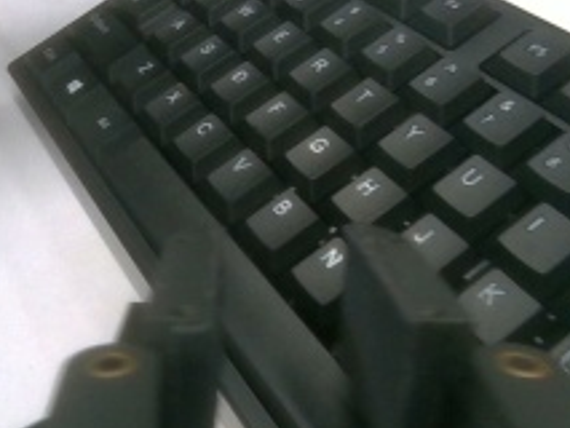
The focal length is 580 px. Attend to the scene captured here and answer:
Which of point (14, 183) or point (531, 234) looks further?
point (14, 183)

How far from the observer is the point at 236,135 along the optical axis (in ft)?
0.551

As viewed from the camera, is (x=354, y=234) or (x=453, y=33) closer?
(x=354, y=234)

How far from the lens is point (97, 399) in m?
0.058

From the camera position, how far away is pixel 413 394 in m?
0.076

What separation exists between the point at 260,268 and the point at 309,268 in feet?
0.049

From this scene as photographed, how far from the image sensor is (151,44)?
0.644 ft

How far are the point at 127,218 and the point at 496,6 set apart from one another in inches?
4.73

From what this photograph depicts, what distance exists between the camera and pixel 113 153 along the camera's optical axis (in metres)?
0.168

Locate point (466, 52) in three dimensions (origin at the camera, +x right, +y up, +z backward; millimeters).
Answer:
(49, 44, -165)

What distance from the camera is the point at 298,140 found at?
0.159 metres

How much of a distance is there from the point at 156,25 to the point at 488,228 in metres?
0.130

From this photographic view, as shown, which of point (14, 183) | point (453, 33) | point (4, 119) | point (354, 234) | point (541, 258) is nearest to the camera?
point (354, 234)

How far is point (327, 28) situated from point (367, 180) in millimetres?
58

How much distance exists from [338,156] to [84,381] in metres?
0.101

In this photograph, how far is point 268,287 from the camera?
0.441 ft

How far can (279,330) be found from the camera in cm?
12.8

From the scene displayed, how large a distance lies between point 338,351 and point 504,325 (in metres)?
0.033

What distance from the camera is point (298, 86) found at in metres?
0.168

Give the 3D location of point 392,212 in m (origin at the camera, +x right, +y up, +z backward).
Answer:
(0.024, 0.000, -0.138)

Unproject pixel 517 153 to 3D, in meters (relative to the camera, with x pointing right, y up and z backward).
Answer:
(0.054, 0.014, -0.143)

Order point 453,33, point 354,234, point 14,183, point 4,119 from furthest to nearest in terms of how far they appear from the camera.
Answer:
point 4,119 → point 14,183 → point 453,33 → point 354,234

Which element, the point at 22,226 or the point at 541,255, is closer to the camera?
the point at 541,255
